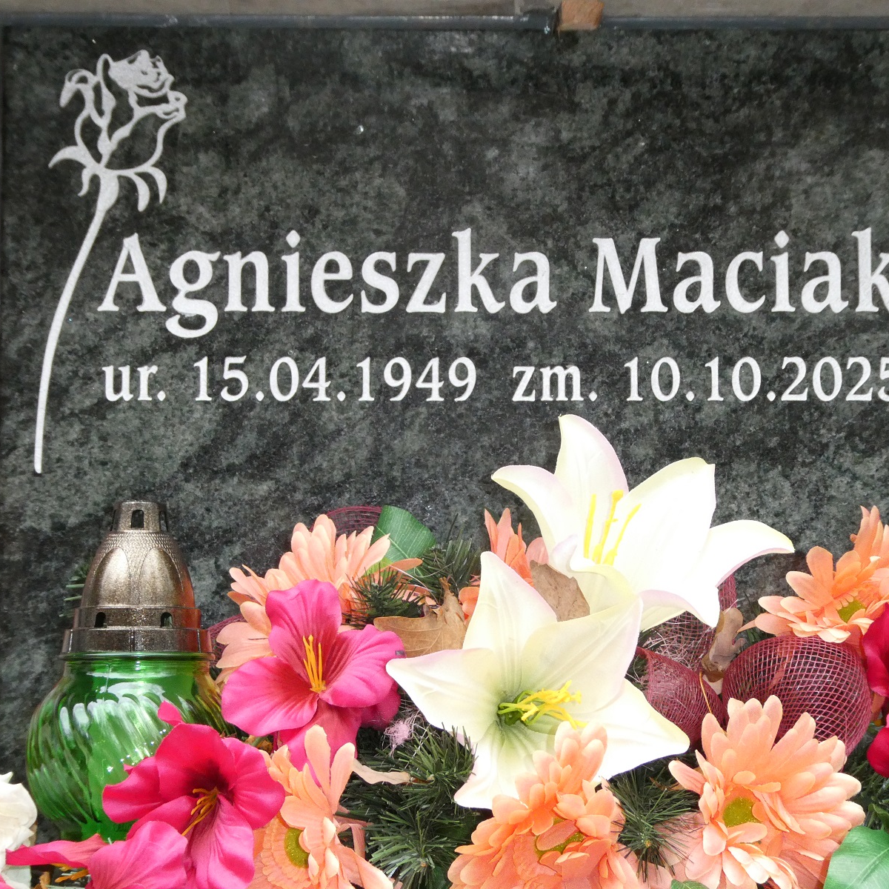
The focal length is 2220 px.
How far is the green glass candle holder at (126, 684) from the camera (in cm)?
116.0
